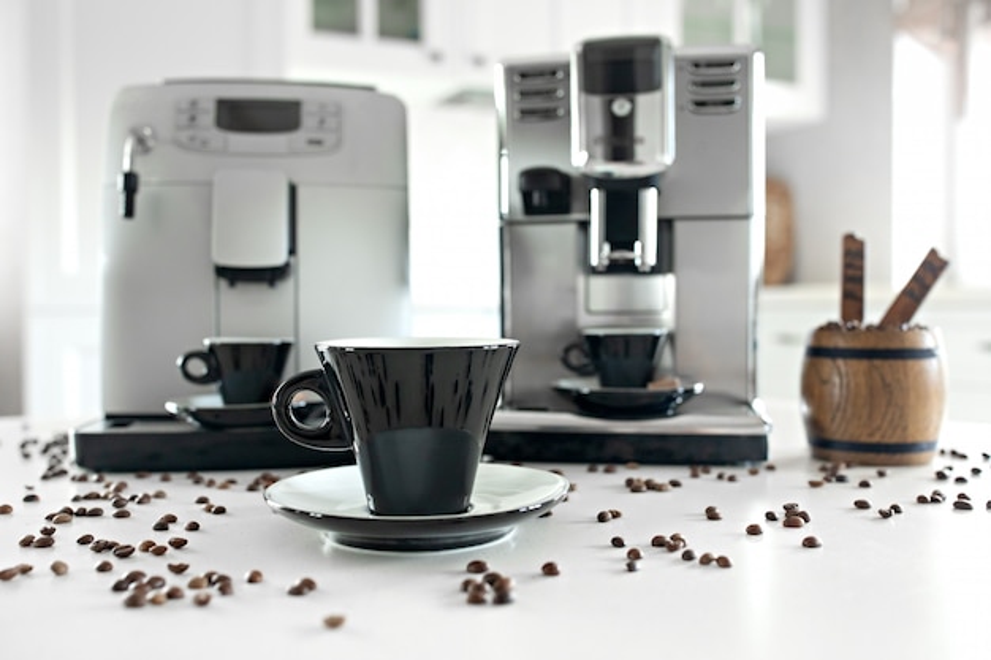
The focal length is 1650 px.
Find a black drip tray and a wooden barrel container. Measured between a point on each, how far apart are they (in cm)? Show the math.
Black drip tray: pixel (190, 447), depth ≈ 125.9 cm
Wooden barrel container: pixel (873, 394), depth ≈ 126.9 cm
Offset in the image plane ≈ 52.3 cm
Depth offset = 126.9 − 125.9 = 1.0 cm
Distance = √(offset in the image plane² + depth offset²) = √(52.3² + 1.0²) = 52.3 cm
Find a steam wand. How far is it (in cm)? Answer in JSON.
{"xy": [127, 170], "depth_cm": 134.8}
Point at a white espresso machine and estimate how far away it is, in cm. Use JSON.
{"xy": [632, 247], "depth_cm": 135.8}
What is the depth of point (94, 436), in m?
1.24
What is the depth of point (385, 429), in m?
1.00
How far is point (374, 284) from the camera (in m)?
1.39
